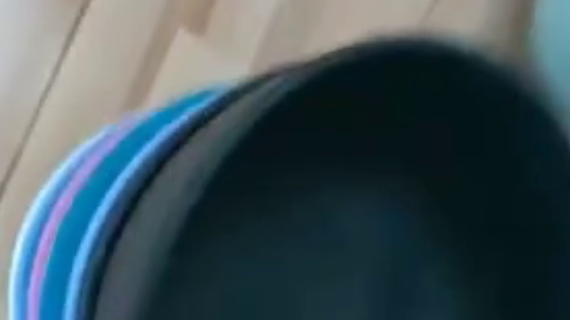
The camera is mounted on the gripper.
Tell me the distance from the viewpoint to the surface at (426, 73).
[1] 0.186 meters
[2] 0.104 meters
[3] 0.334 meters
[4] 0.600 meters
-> 1
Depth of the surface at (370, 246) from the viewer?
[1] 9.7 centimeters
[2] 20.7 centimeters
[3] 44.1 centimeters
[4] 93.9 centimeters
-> 2
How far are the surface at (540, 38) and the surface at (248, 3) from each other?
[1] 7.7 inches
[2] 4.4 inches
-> 1
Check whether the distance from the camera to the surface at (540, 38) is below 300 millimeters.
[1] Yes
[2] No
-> 2
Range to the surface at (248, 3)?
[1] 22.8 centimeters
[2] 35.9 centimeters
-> 2
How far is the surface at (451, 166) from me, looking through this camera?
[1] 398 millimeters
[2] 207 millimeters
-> 2
